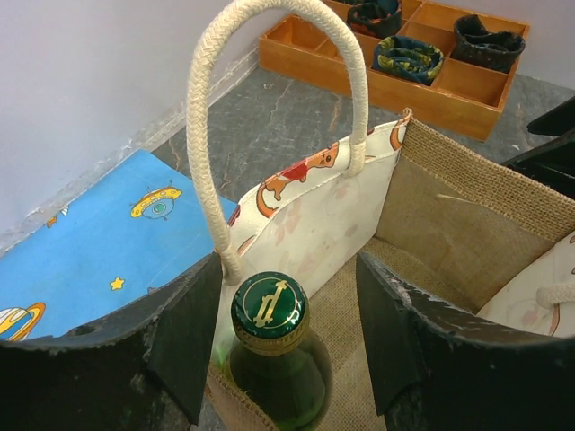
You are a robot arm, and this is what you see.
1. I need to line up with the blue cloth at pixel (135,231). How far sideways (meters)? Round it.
0.16 meters left.
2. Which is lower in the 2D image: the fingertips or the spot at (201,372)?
The spot at (201,372).
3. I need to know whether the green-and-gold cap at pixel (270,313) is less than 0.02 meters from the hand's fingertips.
Nope.
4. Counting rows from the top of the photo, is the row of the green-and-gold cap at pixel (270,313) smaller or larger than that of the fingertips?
Larger.
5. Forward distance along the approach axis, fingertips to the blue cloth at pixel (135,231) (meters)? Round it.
0.13 meters.
